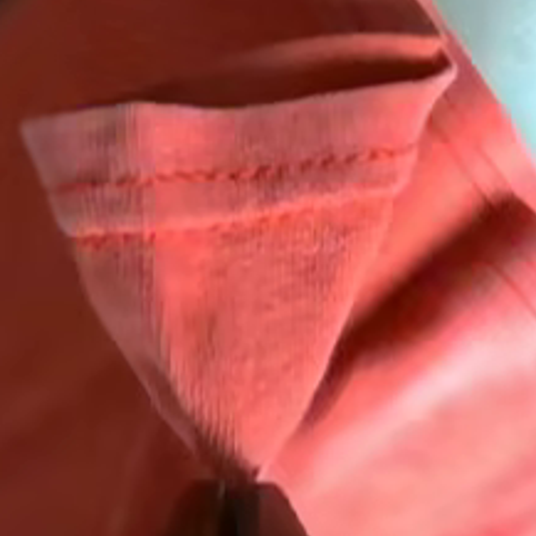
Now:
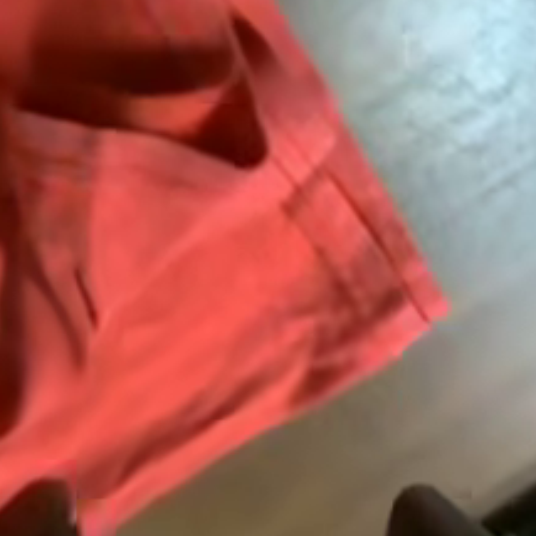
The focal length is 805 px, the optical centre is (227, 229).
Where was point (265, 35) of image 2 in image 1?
[534, 207]
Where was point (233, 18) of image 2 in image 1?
[505, 193]
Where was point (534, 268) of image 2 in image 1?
out of view
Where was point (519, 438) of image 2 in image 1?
out of view
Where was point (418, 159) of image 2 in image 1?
out of view
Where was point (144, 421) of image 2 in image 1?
out of view
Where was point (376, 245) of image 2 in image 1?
out of view
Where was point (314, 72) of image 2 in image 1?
out of view
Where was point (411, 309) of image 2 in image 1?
out of view
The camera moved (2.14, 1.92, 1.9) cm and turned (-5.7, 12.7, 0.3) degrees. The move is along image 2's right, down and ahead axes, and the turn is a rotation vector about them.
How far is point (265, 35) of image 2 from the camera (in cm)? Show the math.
In image 1: (534, 207)
Lens distortion: small
Without the rotation = (534, 207) rotated by (5.7, -12.7, -0.3) degrees = (344, 128)
Parallax in y = 128 - 35 = 93 px
Pixels from centre = 128 - 229 = -101 px
Depth = (focal length * move down - pixels from centre * move ahead) / parallax = (805 * 1.92 - (-101) * 1.9) / 93 = (1545.6 - (-191.9)) / 93 = 1737.5 / 93 = 18.7 cm
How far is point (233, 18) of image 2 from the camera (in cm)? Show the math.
In image 1: (505, 193)
Lens distortion: small
Without the rotation = (505, 193) rotated by (5.7, -12.7, -0.3) degrees = (318, 115)
Parallax in y = 115 - 18 = 97 px
Pixels from centre = 115 - 229 = -114 px
Depth = (focal length * move down - pixels from centre * move ahead) / parallax = (805 * 1.92 - (-114) * 1.9) / 97 = (1545.6 - (-216.6)) / 97 = 1762.2 / 97 = 18.2 cm
